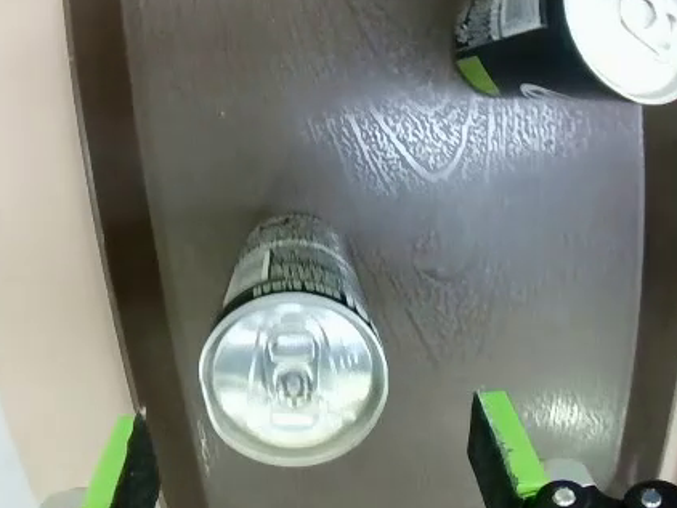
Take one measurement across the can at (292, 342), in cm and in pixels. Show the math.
Actual size ≈ 4.9 cm
Edges: (199, 376), (368, 315)
Size in pixels = √((368 - 199)² + (376 - 315)²) = 180 px
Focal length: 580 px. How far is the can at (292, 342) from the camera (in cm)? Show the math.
Distance = focal length · actual size / size in pixels = 580 · 4.9 / 180 = 15.8 cm
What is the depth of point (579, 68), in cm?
14.0
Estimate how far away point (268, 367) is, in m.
0.16
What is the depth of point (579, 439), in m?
0.30
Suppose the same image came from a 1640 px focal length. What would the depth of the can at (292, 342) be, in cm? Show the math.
Distance = focal length · actual size / size in pixels = 1640 · 4.9 / 180 = 44.6 cm
